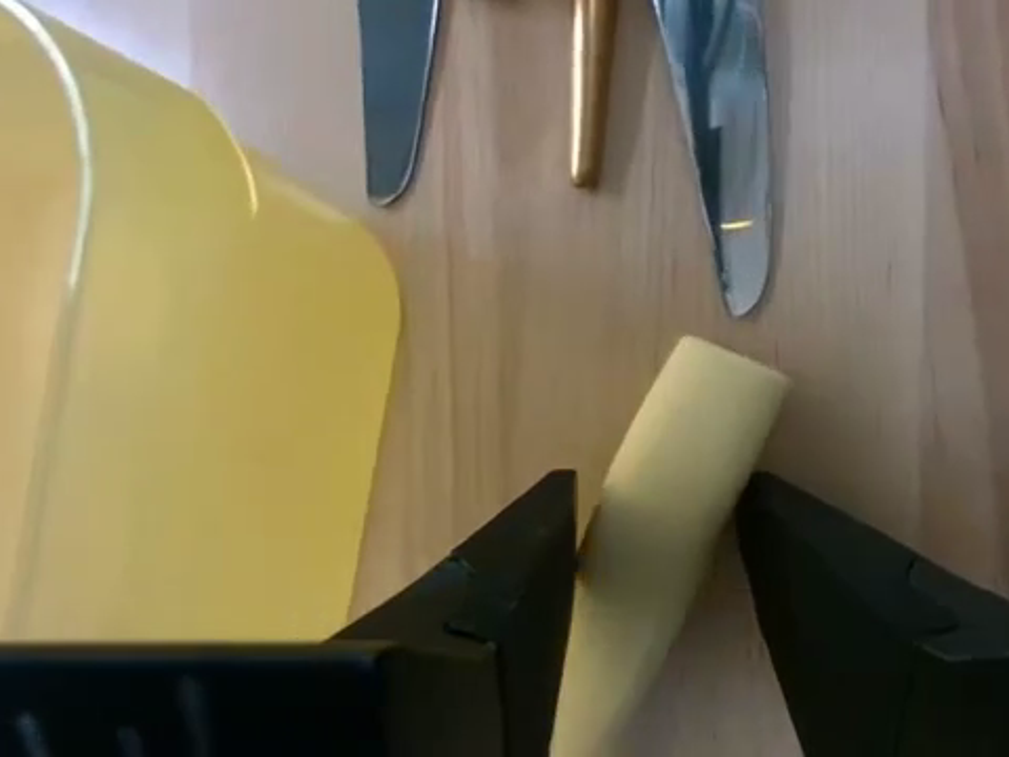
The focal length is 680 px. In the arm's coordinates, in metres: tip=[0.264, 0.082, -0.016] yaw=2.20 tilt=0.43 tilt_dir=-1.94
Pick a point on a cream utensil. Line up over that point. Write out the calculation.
Cream utensil: at (665, 495)
Spot straight below the gripper: (668, 502)
Error right in the picture ≈ 0.002 m
Error up in the picture ≈ 0.004 m
Picture right, in the arm's axes = (cos(yaw), sin(yaw)) = (cos(2.20), sin(2.20)) = (-0.589, 0.808)
Picture up, in the arm's axes = (-sin(yaw), cos(yaw)) = (-0.808, -0.589)
Move = error right × picture right + error up × picture up = 0.002 × (-0.589, 0.808) + 0.004 × (-0.808, -0.589) = (-0.004, -0.001) m
Target = tip + move = (0.264, 0.082) + (-0.004, -0.001) = (0.260, 0.081) m
Length of the move = √((-0.004)² + (-0.001)²) = 0.004 m
Lined up already (within 0.02 m)? 0.004 < 0.02, so yes
